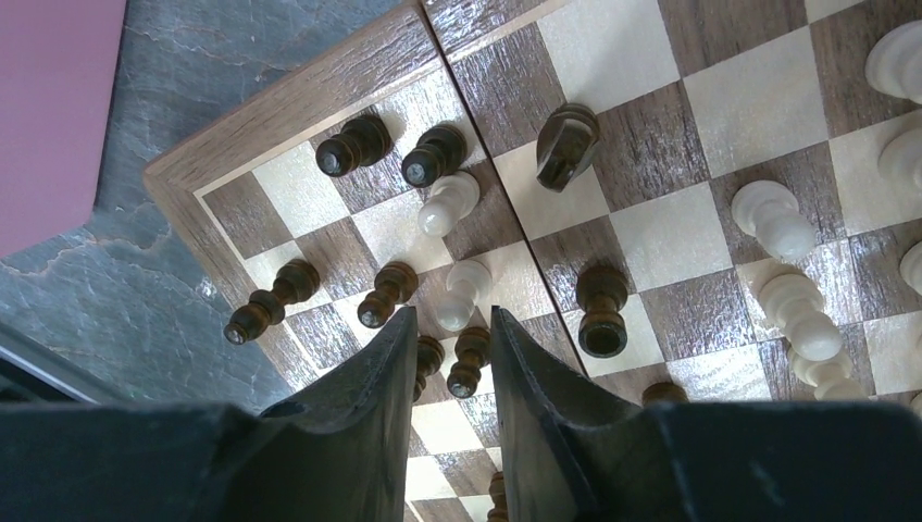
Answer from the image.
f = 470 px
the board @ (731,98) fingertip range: 4.0 inches
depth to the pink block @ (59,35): 6.6 inches
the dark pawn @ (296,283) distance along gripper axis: 1.2 inches
